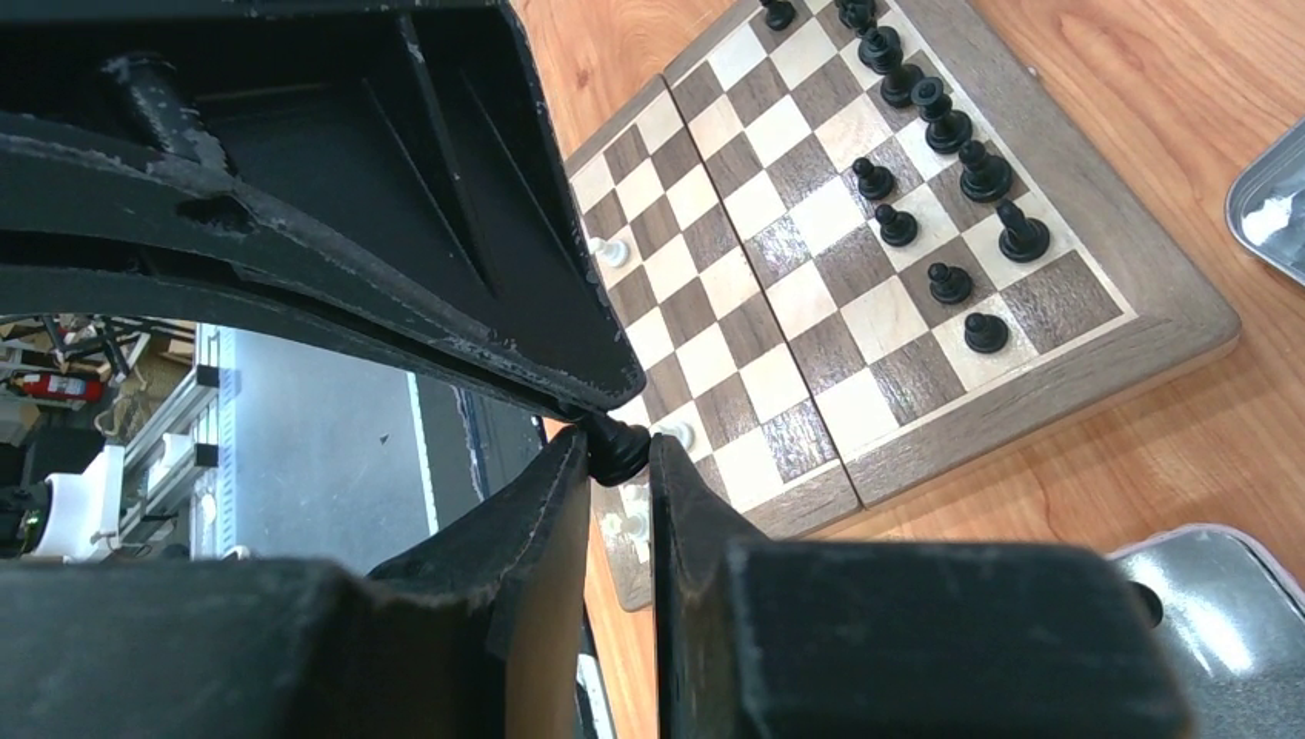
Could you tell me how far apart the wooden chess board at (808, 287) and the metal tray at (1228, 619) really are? 7.7 inches
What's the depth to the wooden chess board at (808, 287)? 12.4 inches
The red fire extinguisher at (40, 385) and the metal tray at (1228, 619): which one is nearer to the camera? the metal tray
